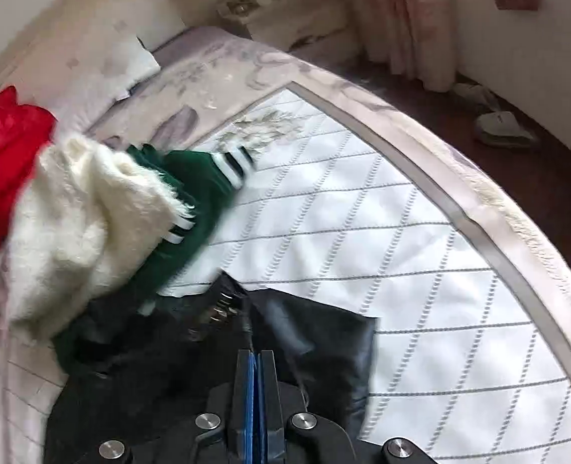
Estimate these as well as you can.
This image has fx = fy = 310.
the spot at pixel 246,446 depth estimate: 0.063 meters.
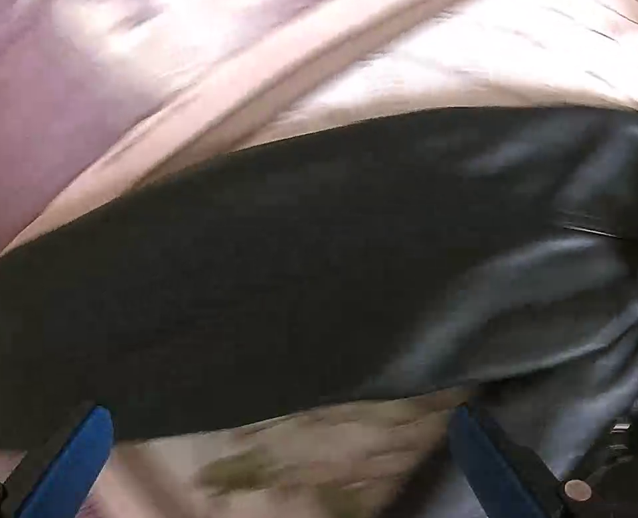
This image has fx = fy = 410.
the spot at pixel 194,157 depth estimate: 0.202 meters.
